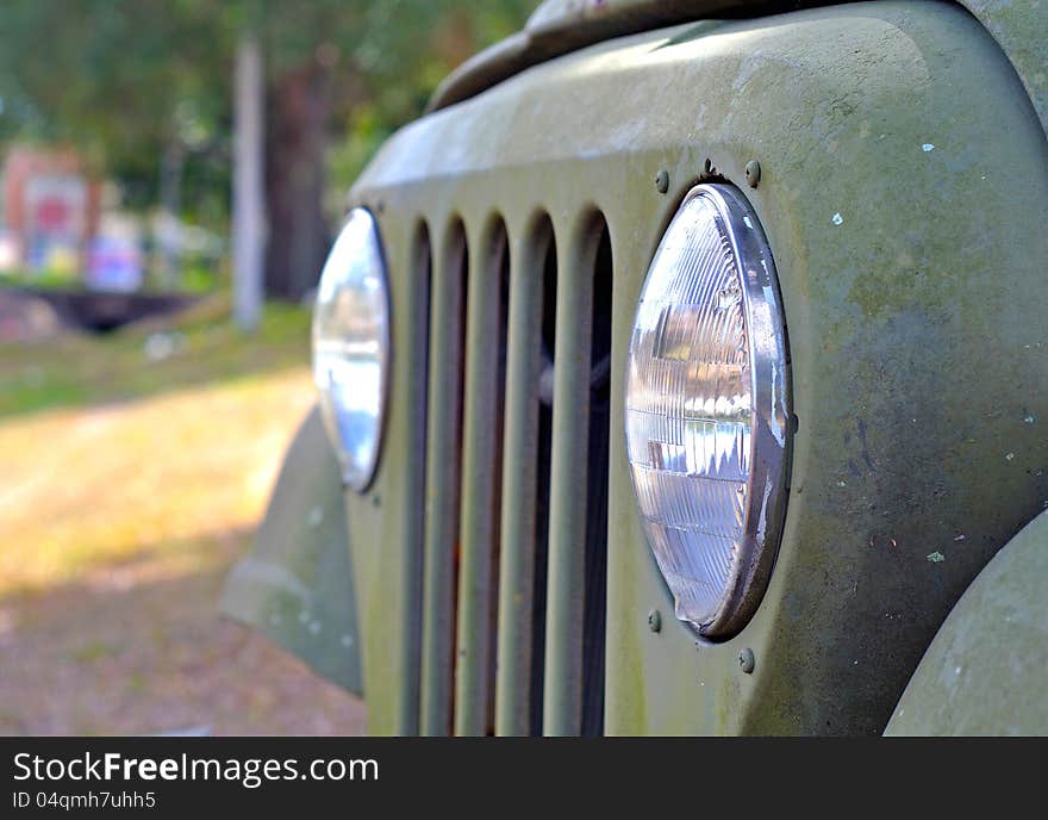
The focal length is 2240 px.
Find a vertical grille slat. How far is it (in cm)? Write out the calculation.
Pixel: (517, 483)
Edges: (510, 733), (524, 225)
Apparent size = √((524 − 510)² + (733 − 225)²) = 508 px
Physical size ≈ 25.5 cm
Depth = focal length × physical size / apparent size = 2240 × 25.5 / 508 = 112.4 cm
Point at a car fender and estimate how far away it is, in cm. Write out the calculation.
Pixel: (303, 564)
Edges: (312, 409), (314, 669)
Apparent size = √((314 − 312)² + (669 − 409)²) = 260 px
Physical size ≈ 16.1 cm
Depth = focal length × physical size / apparent size = 2240 × 16.1 / 260 = 138.7 cm
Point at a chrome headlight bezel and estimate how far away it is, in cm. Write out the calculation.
Pixel: (760, 412)
Edges: (731, 187), (738, 631)
Apparent size = √((738 − 731)² + (631 − 187)²) = 444 px
Physical size ≈ 17.2 cm
Depth = focal length × physical size / apparent size = 2240 × 17.2 / 444 = 86.8 cm
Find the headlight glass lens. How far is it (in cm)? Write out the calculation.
Pixel: (711, 410)
Edges: (707, 185), (711, 635)
Apparent size = √((711 − 707)² + (635 − 185)²) = 450 px
Physical size ≈ 18.1 cm
Depth = focal length × physical size / apparent size = 2240 × 18.1 / 450 = 90.1 cm
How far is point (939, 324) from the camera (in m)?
0.84
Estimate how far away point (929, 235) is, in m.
0.85
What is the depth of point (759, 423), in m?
0.86
